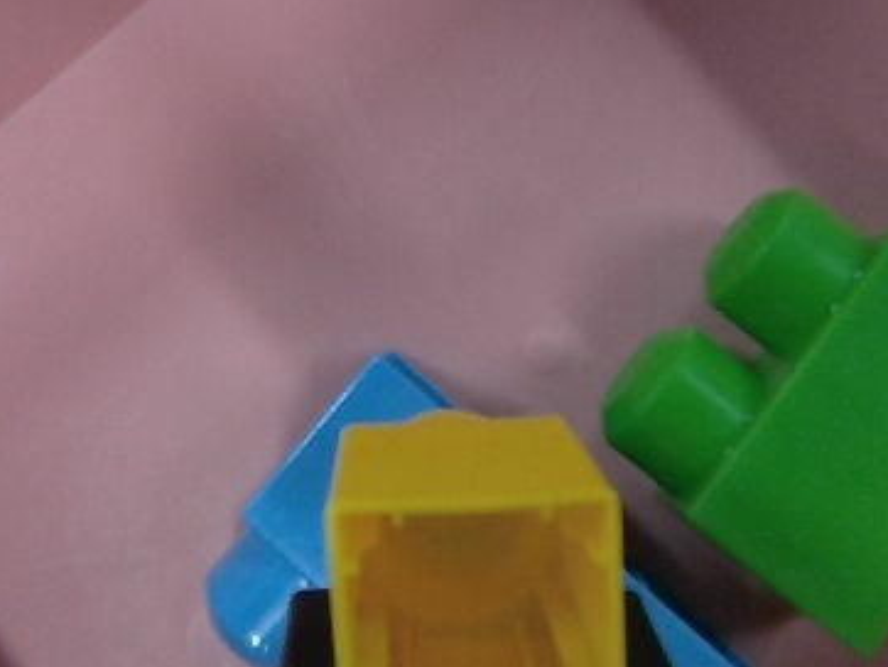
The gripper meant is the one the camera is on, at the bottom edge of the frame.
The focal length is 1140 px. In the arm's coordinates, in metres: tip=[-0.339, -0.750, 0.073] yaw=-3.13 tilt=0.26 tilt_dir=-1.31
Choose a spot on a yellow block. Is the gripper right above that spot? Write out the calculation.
Yellow block: at (472, 528)
Where the gripper would land: (477, 647)
Offset right in the image ~ -0.001 m
Offset up in the image ~ 0.019 m
Image right, in the arm's axes = (cos(yaw), sin(yaw)) = (cos(-3.13), sin(-3.13)) = (-1.000, -0.012)
Image up, in the arm's axes = (-sin(yaw), cos(yaw)) = (0.012, -1.000)
Move = offset right * image right + offset up * image up = -0.001 * (-1.000, -0.012) + 0.019 * (0.012, -1.000) = (0.001, -0.019) m
Goal = tip + move = (-0.339, -0.750) + (0.001, -0.019) = (-0.338, -0.769) m
Distance to move = sqrt(0.001**2 + (-0.019)**2) = 0.019 m
Lined up (within 0.02 m)? 0.019 < 0.02, so yes
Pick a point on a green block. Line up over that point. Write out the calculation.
Green block: at (837, 457)
Where the gripper would land: (477, 647)
Offset right in the image ~ 0.063 m
Offset up in the image ~ 0.024 m
Image right, in the arm's axes = (cos(yaw), sin(yaw)) = (cos(-3.13), sin(-3.13)) = (-1.000, -0.012)
Image up, in the arm's axes = (-sin(yaw), cos(yaw)) = (0.012, -1.000)
Move = offset right * image right + offset up * image up = 0.063 * (-1.000, -0.012) + 0.024 * (0.012, -1.000) = (-0.063, -0.025) m
Goal = tip + move = (-0.339, -0.750) + (-0.063, -0.025) = (-0.402, -0.775) m
Distance to move = sqrt((-0.063)**2 + (-0.025)**2) = 0.068 m
Lined up to begin with (within 0.02 m)? 0.068 >= 0.02, so no
